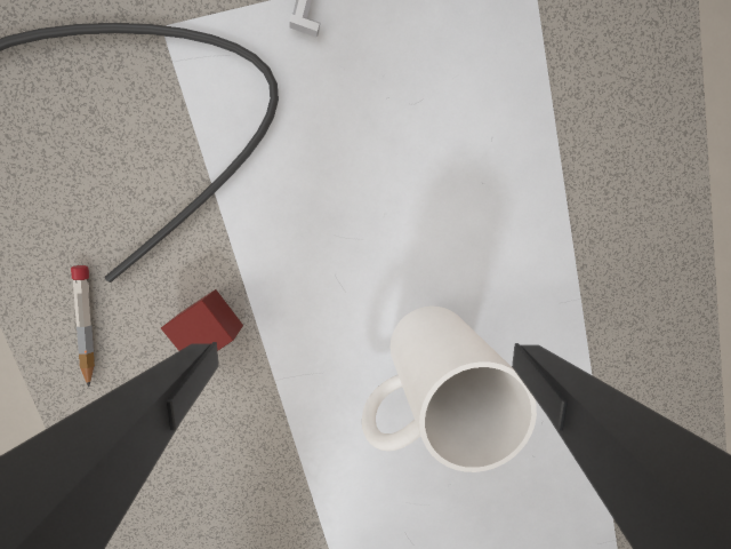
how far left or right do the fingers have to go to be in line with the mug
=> 73 millimetres to the right.
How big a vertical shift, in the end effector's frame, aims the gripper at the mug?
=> 111 millimetres down.
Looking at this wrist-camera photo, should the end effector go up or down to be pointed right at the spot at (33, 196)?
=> Up.
